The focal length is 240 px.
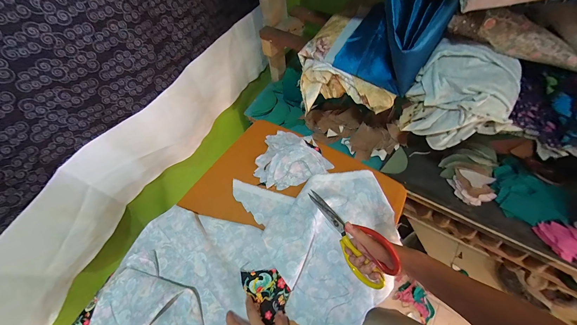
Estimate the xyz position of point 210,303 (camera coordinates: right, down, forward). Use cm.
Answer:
(-15.9, 28.8, 49.6)

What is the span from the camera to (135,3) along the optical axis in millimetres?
470

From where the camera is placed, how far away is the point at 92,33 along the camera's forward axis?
0.433m

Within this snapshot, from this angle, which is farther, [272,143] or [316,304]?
[272,143]

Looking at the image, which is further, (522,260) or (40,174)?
(522,260)

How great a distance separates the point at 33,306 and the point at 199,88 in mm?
631

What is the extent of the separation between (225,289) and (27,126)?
46.3 centimetres

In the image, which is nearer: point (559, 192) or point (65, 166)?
point (65, 166)

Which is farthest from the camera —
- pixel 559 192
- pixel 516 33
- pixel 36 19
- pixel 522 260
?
pixel 522 260

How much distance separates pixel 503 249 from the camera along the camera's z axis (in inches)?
30.75

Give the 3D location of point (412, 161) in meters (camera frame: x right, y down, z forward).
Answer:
(0.372, -0.002, 0.727)

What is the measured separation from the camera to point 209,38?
67.3cm

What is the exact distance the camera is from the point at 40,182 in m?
0.474

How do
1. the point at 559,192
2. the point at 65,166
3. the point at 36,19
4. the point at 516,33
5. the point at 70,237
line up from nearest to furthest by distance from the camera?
the point at 36,19 < the point at 516,33 < the point at 65,166 < the point at 70,237 < the point at 559,192

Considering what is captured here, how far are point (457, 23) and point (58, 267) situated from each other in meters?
0.994

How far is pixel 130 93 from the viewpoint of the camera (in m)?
0.534

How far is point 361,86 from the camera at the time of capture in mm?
545

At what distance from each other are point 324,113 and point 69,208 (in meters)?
0.722

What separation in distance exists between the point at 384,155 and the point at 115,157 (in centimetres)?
75.1

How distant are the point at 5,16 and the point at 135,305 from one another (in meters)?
0.514

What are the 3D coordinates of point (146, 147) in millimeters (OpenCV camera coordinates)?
(-381, -40, 649)

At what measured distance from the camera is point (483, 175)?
2.159ft

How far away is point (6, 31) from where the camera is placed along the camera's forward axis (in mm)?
353
